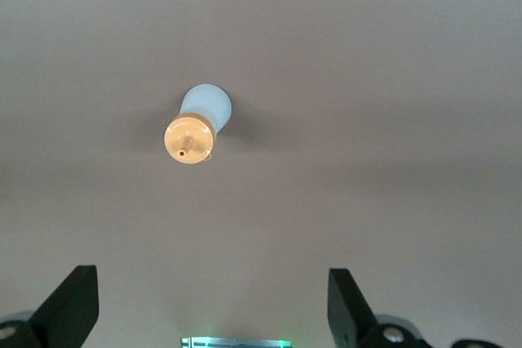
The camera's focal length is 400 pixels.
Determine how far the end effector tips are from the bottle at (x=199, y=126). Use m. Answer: 0.262 m.
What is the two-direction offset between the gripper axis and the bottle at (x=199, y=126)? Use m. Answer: Left by 0.032 m / up by 0.038 m.
